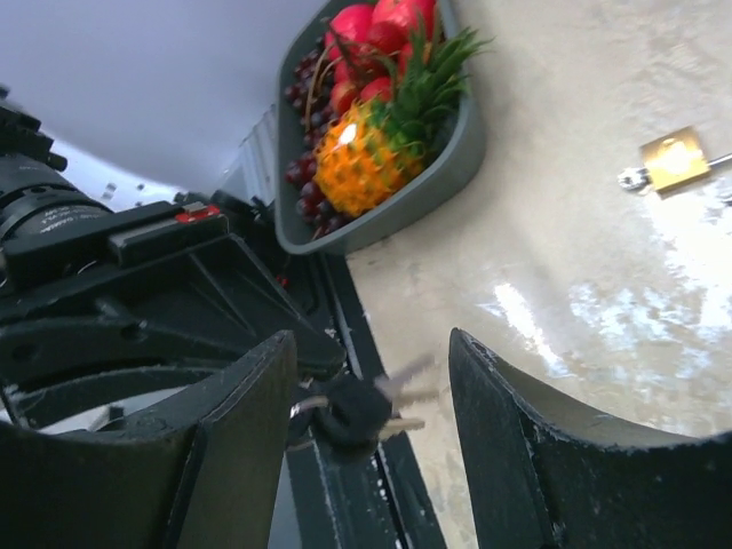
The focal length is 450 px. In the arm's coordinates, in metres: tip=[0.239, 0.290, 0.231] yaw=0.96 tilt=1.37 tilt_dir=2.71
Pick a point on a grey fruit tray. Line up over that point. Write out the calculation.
Grey fruit tray: pixel (451, 172)
Going straight down, the gripper lands at: (588, 409)
Offset right in the image ≈ -0.061 m
Offset up in the image ≈ 0.198 m
Image right, in the arm's axes = (cos(yaw), sin(yaw)) = (cos(0.96), sin(0.96)) = (0.574, 0.819)
Image up, in the arm's axes = (-sin(yaw), cos(yaw)) = (-0.819, 0.574)
Move = offset right × image right + offset up × image up = -0.061 × (0.574, 0.819) + 0.198 × (-0.819, 0.574) = (-0.197, 0.064) m
New position = tip + move = (0.239, 0.290) + (-0.197, 0.064) = (0.042, 0.354) m
Length of the move = √((-0.197)² + 0.064²) = 0.207 m
Already lined up (within 0.02 m)? 0.207 ≥ 0.02, so no
